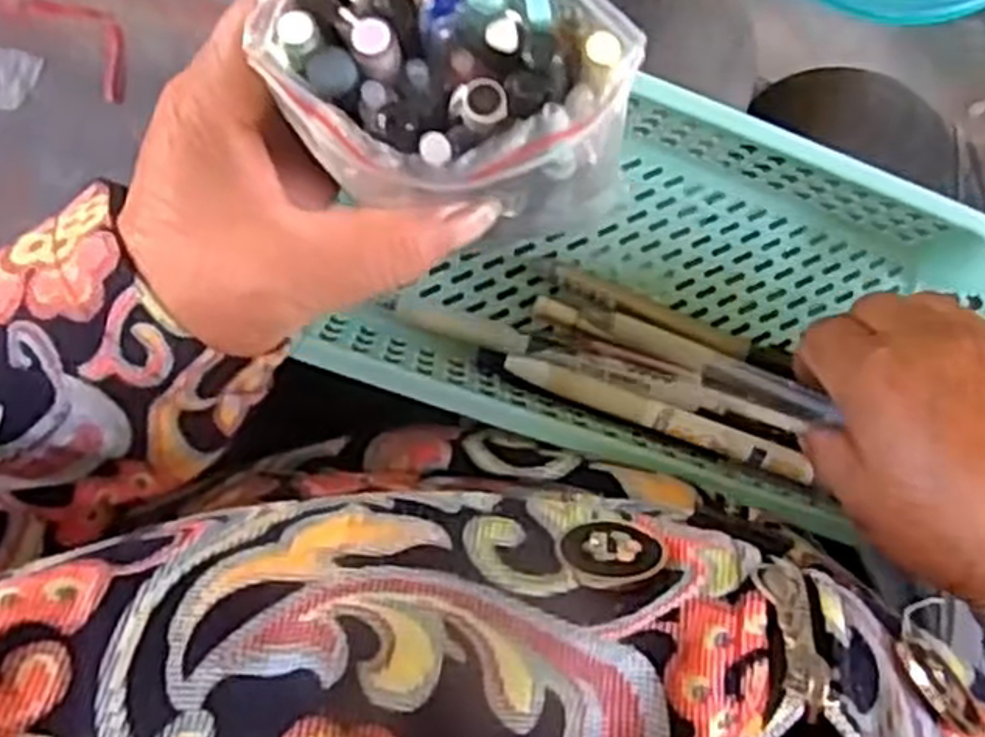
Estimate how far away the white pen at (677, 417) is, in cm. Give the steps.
Edges: (506, 359), (812, 474)
Physical size across the view ≈ 11.7 cm
Size in the image = √((812 - 506)² + (474 - 359)²) = 327 px
Focal length ≈ 1040 px
Distance = focal length · physical size / size in the image = 1040 · 11.7 / 327 = 37.2 cm
